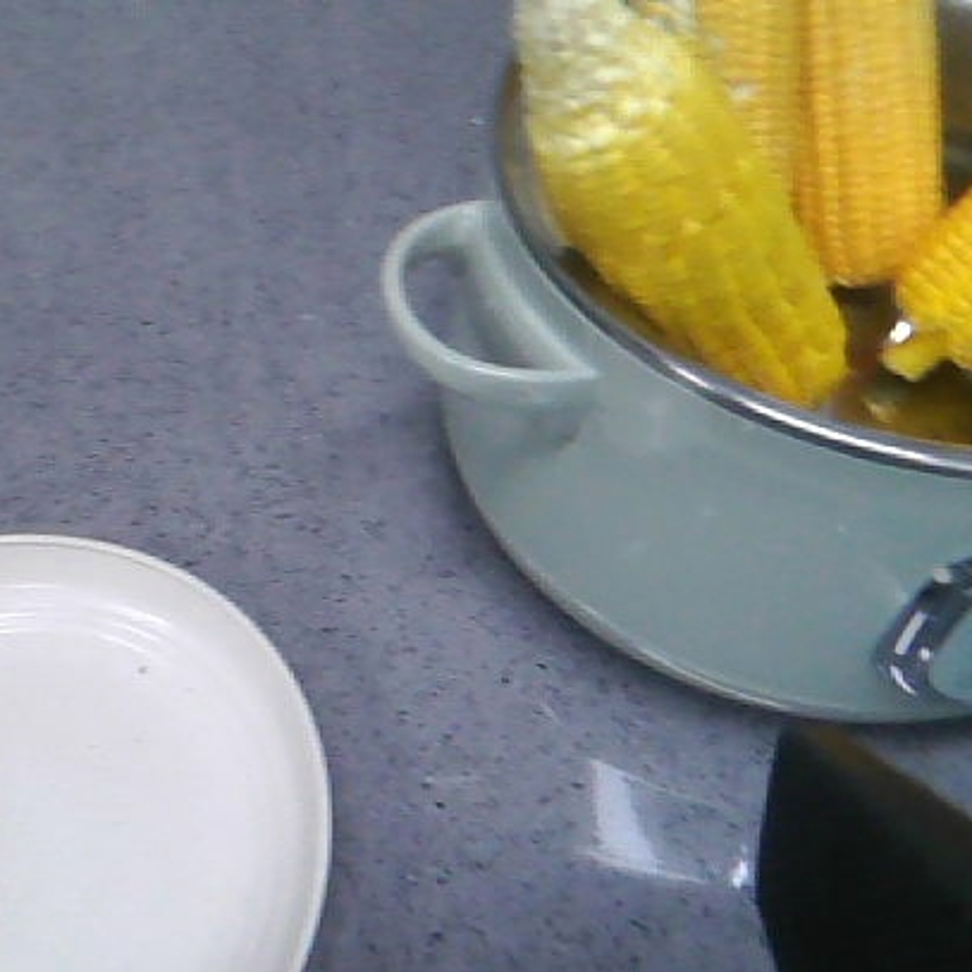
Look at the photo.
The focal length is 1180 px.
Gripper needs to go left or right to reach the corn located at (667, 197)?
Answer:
Right
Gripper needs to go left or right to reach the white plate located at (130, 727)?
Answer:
Left
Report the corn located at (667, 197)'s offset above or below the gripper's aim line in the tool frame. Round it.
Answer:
Up: 0.04m
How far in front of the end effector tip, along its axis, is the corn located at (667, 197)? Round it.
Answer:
0.17m
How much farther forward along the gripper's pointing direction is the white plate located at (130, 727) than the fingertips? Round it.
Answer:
0.20m
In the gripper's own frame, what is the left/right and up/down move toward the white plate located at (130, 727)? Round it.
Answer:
Left: 0.07m / down: 0.11m
